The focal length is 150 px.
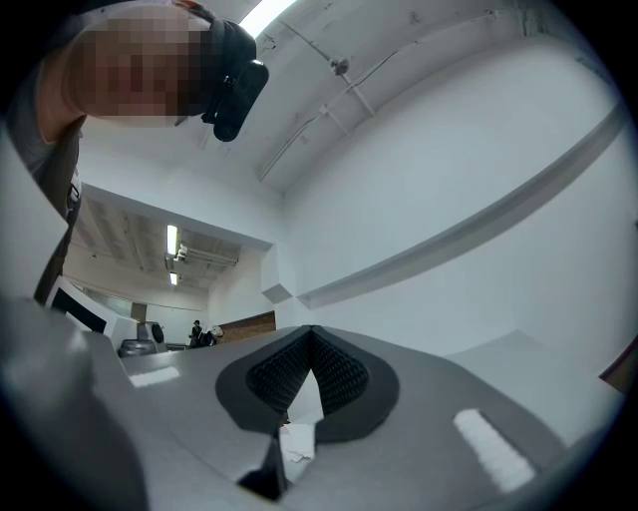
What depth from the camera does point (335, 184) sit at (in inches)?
61.24

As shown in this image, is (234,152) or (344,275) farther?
(234,152)

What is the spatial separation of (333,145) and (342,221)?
118.3 centimetres

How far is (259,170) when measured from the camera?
206.9 centimetres

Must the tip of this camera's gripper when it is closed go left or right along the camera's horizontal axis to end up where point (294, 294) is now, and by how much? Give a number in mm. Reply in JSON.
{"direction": "left", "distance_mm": 244}

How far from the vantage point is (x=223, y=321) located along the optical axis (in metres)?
3.38

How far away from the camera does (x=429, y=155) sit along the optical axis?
2.915 ft

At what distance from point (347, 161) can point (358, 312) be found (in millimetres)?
1564

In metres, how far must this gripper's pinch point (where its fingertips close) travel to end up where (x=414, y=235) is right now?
1.04

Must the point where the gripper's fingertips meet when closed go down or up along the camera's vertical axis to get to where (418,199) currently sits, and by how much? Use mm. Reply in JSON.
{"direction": "up", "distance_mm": 429}

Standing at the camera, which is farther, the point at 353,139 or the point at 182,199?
the point at 353,139

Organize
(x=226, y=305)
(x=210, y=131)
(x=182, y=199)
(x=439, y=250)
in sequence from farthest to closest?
1. (x=226, y=305)
2. (x=210, y=131)
3. (x=182, y=199)
4. (x=439, y=250)

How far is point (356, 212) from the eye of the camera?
4.194 ft

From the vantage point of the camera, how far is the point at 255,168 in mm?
2050

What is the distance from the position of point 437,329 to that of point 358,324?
0.62 metres

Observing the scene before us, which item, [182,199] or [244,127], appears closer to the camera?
[182,199]

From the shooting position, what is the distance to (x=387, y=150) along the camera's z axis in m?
1.17

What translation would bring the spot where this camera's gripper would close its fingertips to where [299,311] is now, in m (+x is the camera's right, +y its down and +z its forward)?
(-0.186, 0.572, 1.400)

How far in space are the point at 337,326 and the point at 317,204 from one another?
1319 mm

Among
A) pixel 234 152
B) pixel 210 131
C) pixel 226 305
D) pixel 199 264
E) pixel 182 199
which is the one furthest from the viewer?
pixel 199 264

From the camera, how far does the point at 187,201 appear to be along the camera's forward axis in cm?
118.4

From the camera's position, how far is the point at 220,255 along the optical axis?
3.56 metres

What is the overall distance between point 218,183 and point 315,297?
1.78 m

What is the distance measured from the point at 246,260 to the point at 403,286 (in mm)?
2926

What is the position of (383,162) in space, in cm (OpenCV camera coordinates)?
(59.2, -81.5, 118.3)

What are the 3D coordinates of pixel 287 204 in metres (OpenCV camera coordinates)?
(-0.456, -0.721, 2.175)

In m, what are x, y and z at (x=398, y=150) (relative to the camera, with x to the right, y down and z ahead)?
(0.711, -0.904, 1.092)
